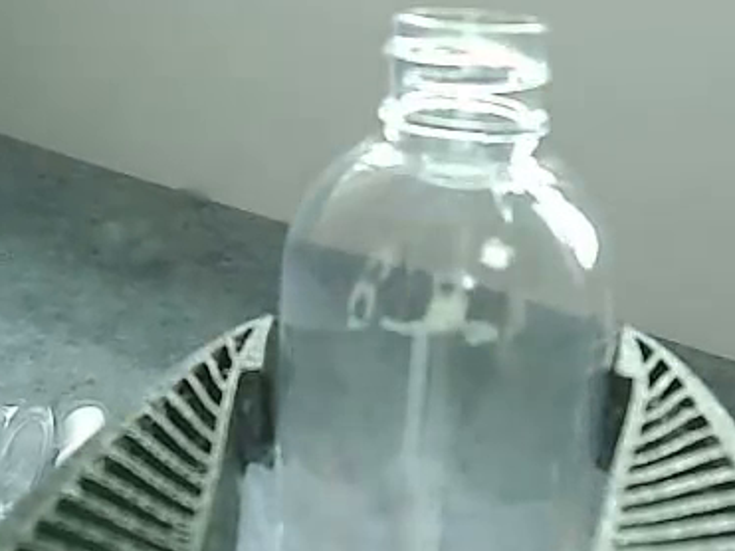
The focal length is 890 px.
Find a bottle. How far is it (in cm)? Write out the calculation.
Location: (448, 339)
Edge pixels: (281, 326), (614, 333)
Apparent size = √((614 − 281)² + (333 − 326)²) = 333 px
Real size ≈ 4.3 cm
Distance = focal length × real size / apparent size = 890 × 4.3 / 333 = 11.5 cm
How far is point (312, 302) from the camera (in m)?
0.115
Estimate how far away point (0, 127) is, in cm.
55.8
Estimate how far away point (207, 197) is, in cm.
52.6
